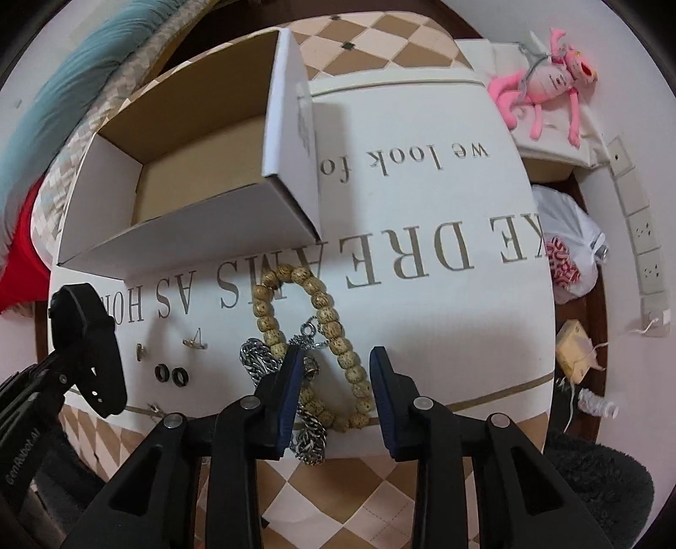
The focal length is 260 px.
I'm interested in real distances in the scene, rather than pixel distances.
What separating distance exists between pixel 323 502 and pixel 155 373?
147 mm

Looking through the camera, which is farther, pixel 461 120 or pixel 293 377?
pixel 461 120

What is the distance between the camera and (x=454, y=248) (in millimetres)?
133

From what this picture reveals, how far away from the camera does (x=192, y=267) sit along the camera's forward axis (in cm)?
15.7

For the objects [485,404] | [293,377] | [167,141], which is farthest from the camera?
[167,141]

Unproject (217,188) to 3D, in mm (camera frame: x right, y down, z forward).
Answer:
(-83, -69, 161)

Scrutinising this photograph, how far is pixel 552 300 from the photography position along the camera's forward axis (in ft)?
0.391

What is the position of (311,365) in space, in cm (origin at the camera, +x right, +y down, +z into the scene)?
(-1.3, 4.2, 13.5)

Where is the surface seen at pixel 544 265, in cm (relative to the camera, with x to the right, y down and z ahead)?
(12.8, -1.3, 12.2)

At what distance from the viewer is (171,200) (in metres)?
0.168

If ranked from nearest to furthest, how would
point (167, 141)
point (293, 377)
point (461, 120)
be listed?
1. point (293, 377)
2. point (461, 120)
3. point (167, 141)

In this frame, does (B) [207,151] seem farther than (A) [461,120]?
Yes

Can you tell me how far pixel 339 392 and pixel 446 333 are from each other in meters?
0.066

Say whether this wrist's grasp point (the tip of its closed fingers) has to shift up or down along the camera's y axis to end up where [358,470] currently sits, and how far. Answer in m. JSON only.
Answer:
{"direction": "down", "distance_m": 0.070}

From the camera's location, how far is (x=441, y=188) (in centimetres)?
13.8

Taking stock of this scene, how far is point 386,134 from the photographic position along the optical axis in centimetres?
14.8

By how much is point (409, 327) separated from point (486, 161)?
0.393 ft

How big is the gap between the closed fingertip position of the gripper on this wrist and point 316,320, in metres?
0.024

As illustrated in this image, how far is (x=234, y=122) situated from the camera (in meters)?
0.166

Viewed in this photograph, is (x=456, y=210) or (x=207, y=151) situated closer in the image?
(x=456, y=210)

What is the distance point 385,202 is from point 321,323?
0.077 meters

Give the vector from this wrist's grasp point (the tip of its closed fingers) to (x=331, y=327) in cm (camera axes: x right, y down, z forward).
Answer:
(-0.3, -1.5, 0.6)

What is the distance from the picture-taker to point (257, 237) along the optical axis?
12.7cm

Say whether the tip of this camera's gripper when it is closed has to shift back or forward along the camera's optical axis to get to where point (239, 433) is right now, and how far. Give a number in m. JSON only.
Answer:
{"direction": "back", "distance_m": 0.070}

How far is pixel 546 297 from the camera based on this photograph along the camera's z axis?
120mm

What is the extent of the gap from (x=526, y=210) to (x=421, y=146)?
0.079 m

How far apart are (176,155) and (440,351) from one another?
249 mm
